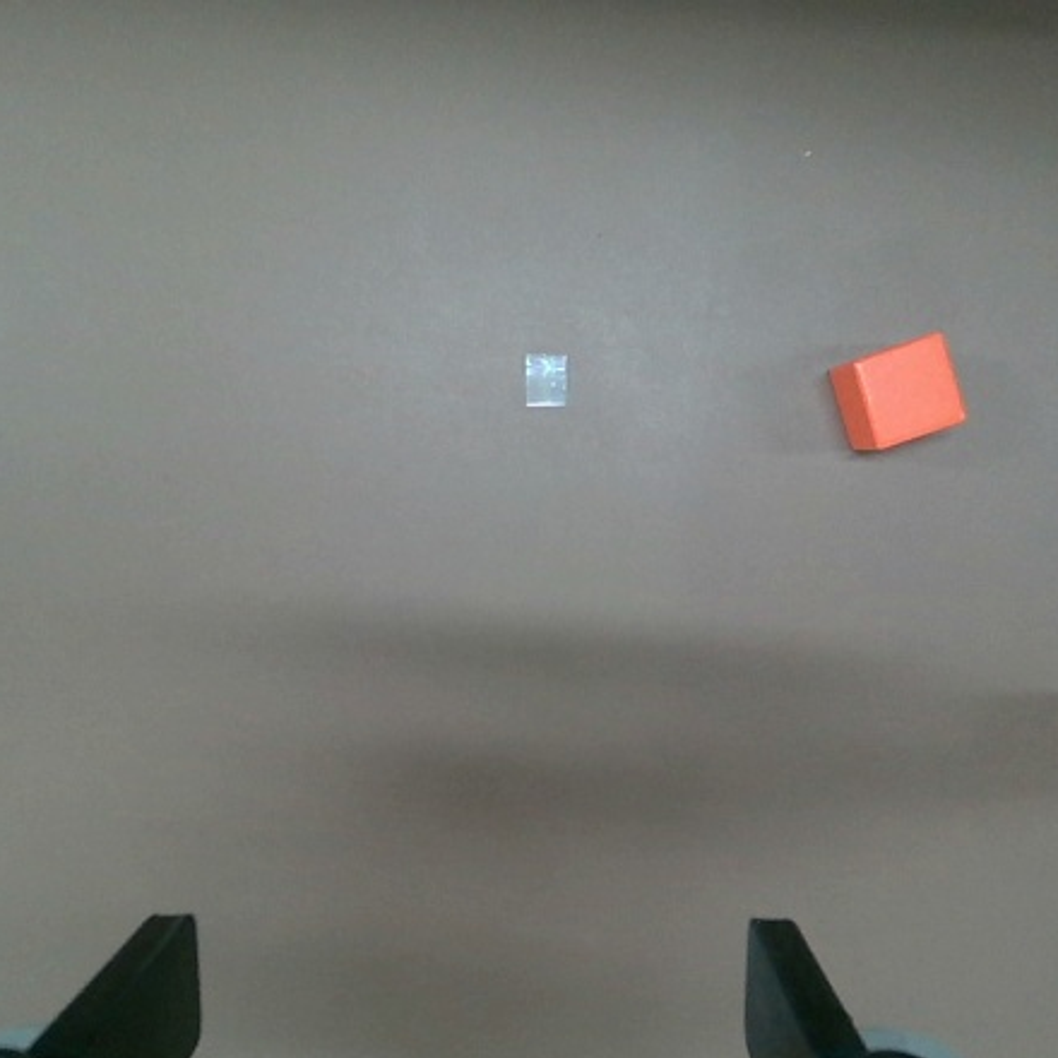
the orange-red cube at [898, 395] breadth (centimeters)	6
